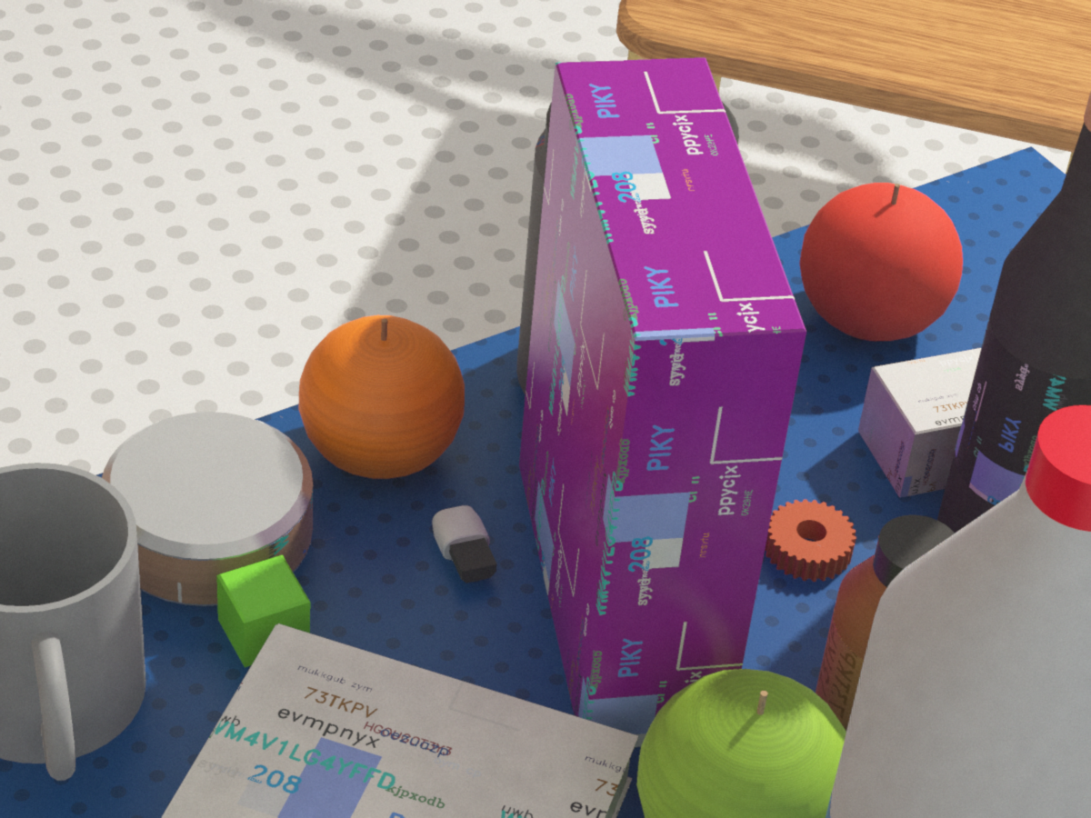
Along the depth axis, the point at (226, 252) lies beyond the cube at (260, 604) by 146.5 centimetres.
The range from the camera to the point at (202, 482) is 96.1 centimetres.
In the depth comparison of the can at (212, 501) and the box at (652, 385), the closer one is the box.
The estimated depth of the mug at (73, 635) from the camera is 85.4 centimetres.
